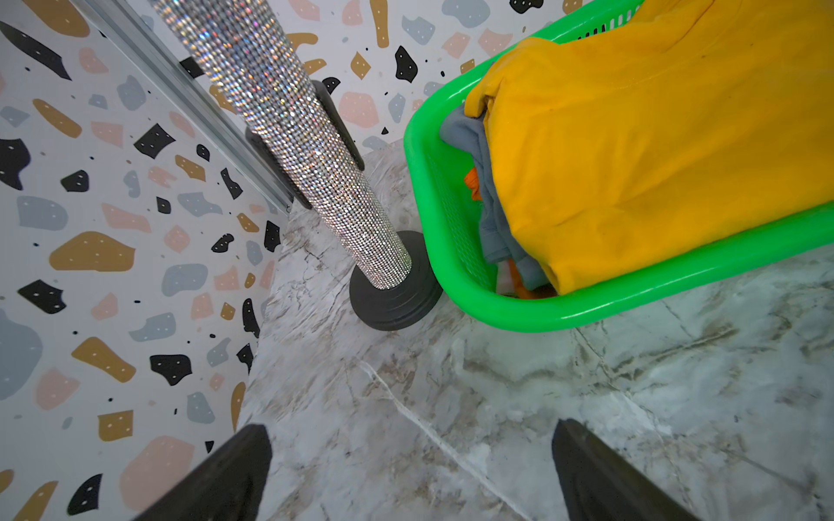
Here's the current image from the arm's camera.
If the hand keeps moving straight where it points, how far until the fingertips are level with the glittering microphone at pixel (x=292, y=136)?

About 9.1 centimetres, forward only.

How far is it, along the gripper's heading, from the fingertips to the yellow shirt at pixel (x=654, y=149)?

Around 12.7 centimetres to go.

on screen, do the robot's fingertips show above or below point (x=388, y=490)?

In the picture, the robot's fingertips are above point (x=388, y=490).

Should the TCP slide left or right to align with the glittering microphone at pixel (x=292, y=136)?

The glittering microphone at pixel (x=292, y=136)? left.

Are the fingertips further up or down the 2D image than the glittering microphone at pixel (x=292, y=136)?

In the 2D image, the fingertips appear further down.

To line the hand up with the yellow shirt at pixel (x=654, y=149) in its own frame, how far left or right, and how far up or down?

Move the gripper 14.8 centimetres to the right and 6.9 centimetres up.

